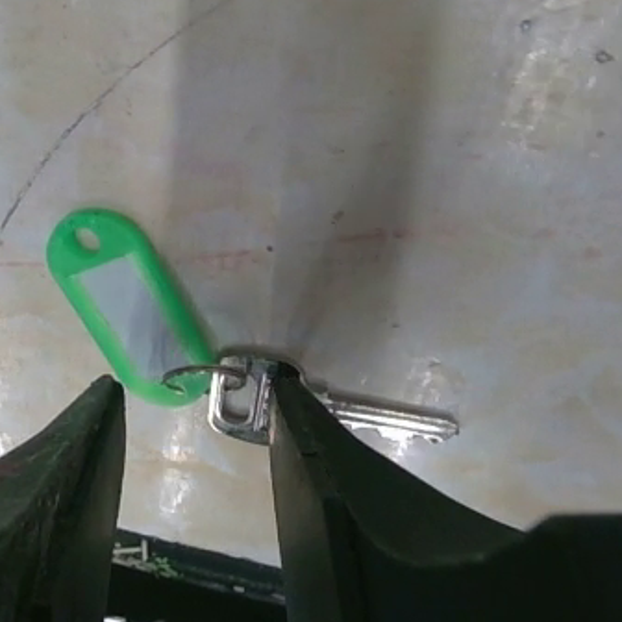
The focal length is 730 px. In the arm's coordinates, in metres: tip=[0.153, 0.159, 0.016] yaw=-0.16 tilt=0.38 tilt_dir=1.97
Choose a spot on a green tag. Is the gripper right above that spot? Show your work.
Green tag: at (121, 291)
Where the gripper would land: (208, 363)
Offset right in the picture ~ -0.018 m
Offset up in the picture ~ 0.015 m
Picture right, in the arm's axes = (cos(yaw), sin(yaw)) = (cos(-0.16), sin(-0.16)) = (0.987, -0.159)
Picture up, in the arm's axes = (-sin(yaw), cos(yaw)) = (0.159, 0.987)
Move = offset right * picture right + offset up * picture up = -0.018 * (0.987, -0.159) + 0.015 * (0.159, 0.987) = (-0.015, 0.018) m
New position = tip + move = (0.153, 0.159) + (-0.015, 0.018) = (0.138, 0.177) m
Distance to move = sqrt((-0.015)**2 + 0.018**2) = 0.023 m
Lined up (within 0.02 m)? 0.023 >= 0.02, so no
